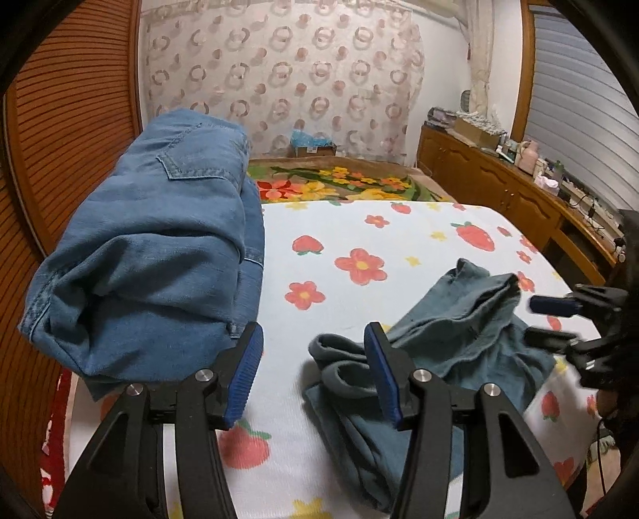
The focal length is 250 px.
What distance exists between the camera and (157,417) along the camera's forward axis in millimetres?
60

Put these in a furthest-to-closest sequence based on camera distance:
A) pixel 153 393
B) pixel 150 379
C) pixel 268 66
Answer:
pixel 268 66
pixel 150 379
pixel 153 393

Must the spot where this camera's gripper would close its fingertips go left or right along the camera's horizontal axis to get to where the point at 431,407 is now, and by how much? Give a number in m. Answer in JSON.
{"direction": "right", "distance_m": 0.035}

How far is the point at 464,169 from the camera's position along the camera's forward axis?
1433mm

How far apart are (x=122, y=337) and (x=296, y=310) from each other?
0.137m

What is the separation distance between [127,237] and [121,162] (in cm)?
14.7

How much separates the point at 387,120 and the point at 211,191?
205.8cm

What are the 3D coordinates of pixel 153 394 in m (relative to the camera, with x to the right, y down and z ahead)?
(-0.056, 0.044, 0.066)

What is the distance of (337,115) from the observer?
1.678 m

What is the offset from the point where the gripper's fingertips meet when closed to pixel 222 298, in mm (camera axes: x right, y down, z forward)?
(-52, -18, 5)

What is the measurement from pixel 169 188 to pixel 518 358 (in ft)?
1.024

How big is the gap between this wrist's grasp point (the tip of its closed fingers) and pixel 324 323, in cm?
6.9

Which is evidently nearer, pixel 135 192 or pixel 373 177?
pixel 135 192

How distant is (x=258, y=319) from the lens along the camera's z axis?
19.7cm

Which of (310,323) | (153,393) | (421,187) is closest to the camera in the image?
(153,393)

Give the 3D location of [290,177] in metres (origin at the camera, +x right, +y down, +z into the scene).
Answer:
(-0.110, -0.433, 1.104)

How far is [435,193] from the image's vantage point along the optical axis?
1.146 meters

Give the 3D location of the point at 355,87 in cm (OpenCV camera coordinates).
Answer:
(31.8, -140.9, 152.3)

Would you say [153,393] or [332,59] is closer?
[153,393]

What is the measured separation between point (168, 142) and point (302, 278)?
19.1cm

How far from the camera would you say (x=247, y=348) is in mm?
94

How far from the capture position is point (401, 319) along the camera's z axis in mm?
204

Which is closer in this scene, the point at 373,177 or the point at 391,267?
the point at 391,267

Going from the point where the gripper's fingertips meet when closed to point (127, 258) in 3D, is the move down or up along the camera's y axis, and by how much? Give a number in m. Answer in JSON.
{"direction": "up", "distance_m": 0.040}

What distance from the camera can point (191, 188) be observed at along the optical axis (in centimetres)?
14.9

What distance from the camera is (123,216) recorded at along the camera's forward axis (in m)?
0.105

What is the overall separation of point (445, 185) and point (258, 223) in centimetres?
189.1
